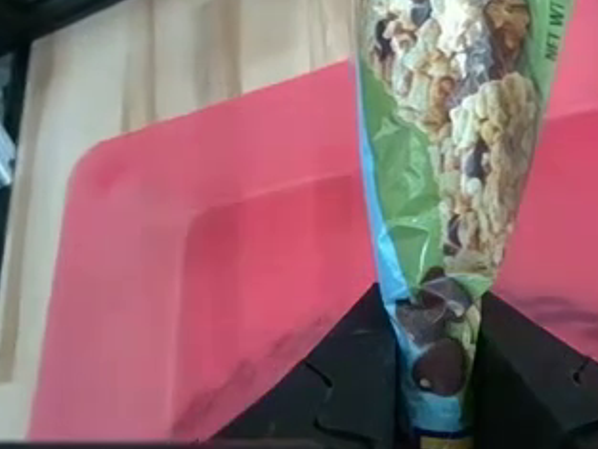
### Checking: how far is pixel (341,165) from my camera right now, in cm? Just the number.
29.0

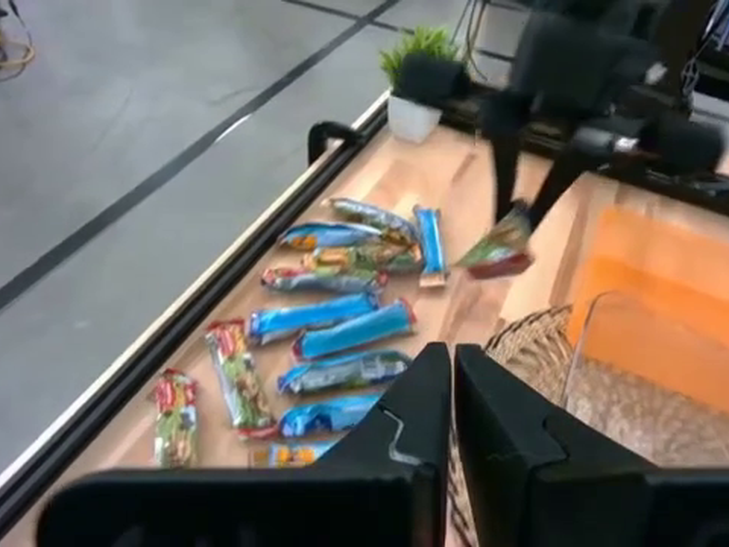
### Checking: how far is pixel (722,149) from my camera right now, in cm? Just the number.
24.0

